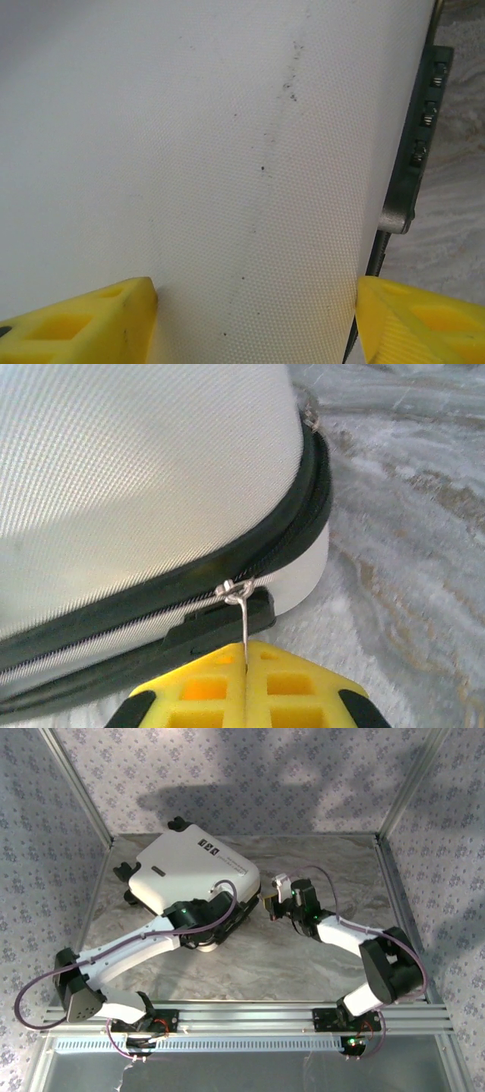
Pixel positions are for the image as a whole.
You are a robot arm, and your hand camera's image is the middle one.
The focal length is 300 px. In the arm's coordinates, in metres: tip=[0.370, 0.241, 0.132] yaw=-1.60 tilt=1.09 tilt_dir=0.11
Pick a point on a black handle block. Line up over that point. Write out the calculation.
Black handle block: pixel (220, 626)
Spot straight below the gripper: (295, 707)
Gap right in the image ~ -0.017 m
Gap up in the image ~ 0.020 m
Image right, in the arm's axes = (cos(yaw), sin(yaw)) = (cos(-1.60), sin(-1.60)) = (-0.029, -1.000)
Image up, in the arm's axes = (-sin(yaw), cos(yaw)) = (1.000, -0.029)
Move = gap right * image right + gap up * image up = -0.017 * (-0.029, -1.000) + 0.020 * (1.000, -0.029) = (0.020, 0.016) m
New position = tip + move = (0.370, 0.241) + (0.020, 0.016) = (0.390, 0.257) m
Distance to move = sqrt(0.020**2 + 0.016**2) = 0.026 m
Lined up before moving (within 0.02 m)? 0.026 >= 0.02, so no
